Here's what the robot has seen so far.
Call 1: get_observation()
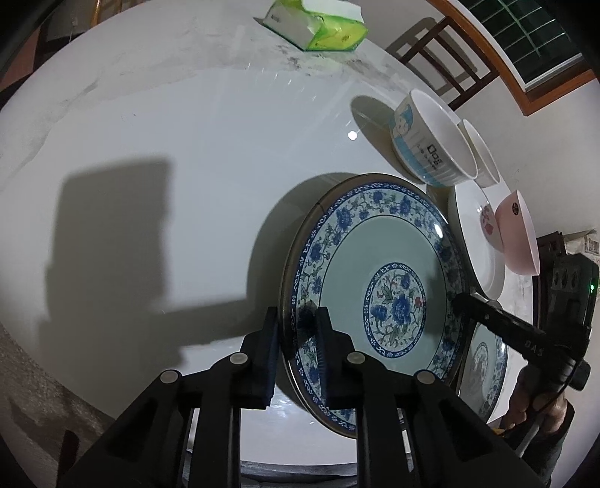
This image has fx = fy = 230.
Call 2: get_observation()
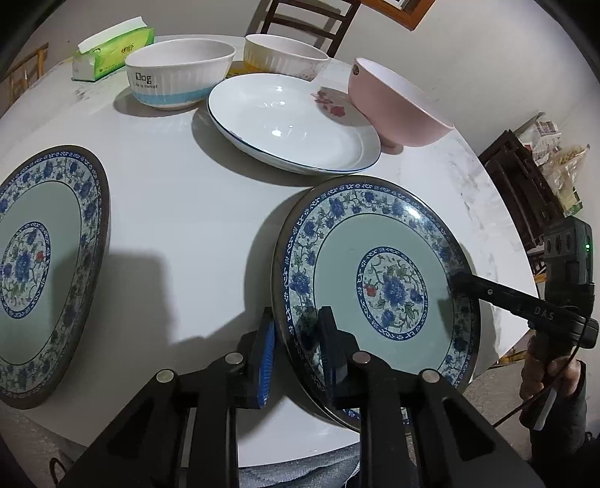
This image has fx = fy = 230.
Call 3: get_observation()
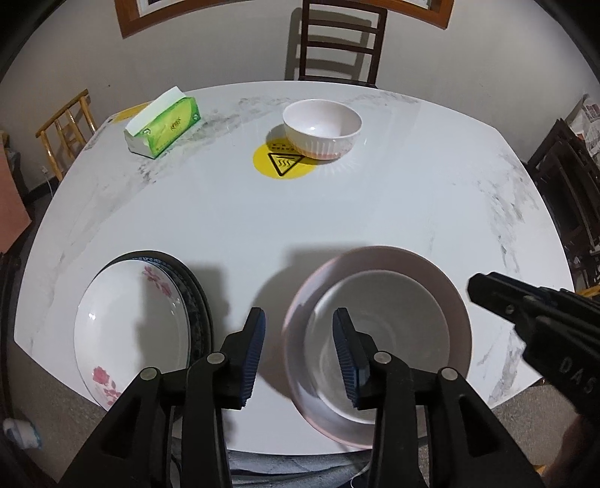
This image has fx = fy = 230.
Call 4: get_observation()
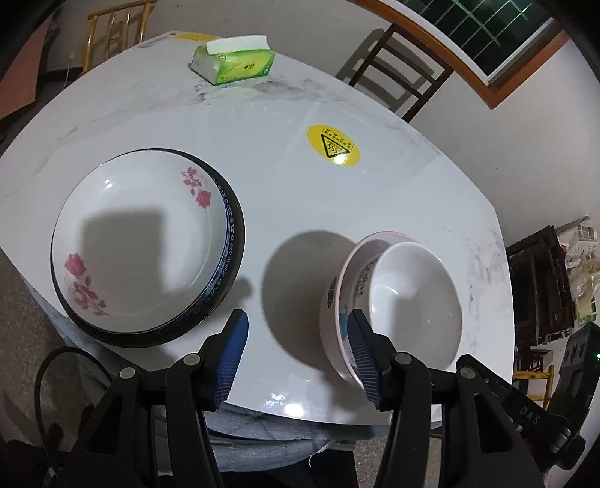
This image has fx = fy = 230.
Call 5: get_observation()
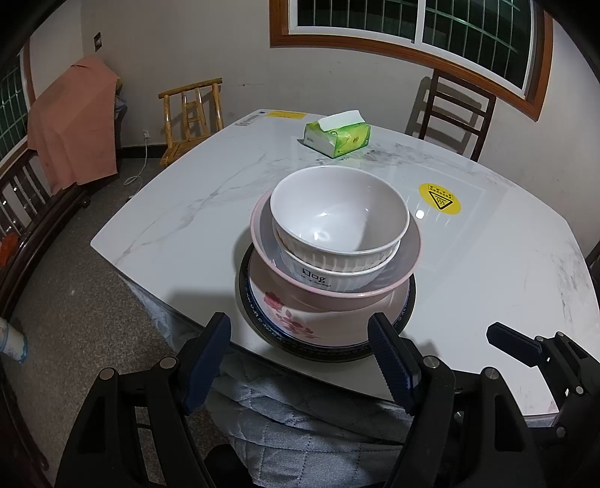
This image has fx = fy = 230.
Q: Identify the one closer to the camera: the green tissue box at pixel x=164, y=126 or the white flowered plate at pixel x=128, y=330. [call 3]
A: white flowered plate
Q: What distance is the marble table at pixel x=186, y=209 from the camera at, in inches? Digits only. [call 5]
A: 14.2
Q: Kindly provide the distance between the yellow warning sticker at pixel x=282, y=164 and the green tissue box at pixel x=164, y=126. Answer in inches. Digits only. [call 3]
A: 9.1
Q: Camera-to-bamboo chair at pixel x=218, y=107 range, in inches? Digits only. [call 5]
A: 43.0
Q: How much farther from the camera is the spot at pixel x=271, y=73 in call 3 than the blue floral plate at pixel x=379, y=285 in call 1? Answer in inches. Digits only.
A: 27.4
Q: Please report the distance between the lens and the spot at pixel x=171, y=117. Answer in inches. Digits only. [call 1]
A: 5.1
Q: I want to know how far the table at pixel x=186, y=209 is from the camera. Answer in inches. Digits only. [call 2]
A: 5.5
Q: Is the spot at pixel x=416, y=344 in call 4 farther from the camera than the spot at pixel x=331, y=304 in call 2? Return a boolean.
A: true
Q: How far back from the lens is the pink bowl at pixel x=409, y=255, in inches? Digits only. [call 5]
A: 6.9
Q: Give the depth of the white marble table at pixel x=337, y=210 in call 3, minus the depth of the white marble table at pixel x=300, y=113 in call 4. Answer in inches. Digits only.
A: -2.6
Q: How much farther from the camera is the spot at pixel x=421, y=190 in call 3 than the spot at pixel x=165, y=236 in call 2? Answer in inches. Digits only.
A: 7.2
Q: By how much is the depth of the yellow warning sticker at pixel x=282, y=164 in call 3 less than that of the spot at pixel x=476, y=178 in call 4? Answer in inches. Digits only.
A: 32.4
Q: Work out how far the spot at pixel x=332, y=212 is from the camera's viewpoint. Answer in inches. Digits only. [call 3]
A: 11.1
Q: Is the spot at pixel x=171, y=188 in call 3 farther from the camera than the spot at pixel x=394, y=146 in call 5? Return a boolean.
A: false
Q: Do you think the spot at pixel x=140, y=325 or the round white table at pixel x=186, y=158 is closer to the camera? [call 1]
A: spot at pixel x=140, y=325
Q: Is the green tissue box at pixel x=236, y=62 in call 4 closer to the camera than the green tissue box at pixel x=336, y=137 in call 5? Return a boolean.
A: true
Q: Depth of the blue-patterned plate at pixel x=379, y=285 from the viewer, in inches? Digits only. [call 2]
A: 6.2
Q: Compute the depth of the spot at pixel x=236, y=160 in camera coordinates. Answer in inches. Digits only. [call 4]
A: 10.3
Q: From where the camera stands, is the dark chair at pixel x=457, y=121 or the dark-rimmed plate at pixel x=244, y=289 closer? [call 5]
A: dark-rimmed plate
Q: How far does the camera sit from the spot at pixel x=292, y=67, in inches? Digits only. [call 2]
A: 8.1
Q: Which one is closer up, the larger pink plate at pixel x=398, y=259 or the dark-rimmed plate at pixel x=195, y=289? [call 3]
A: larger pink plate
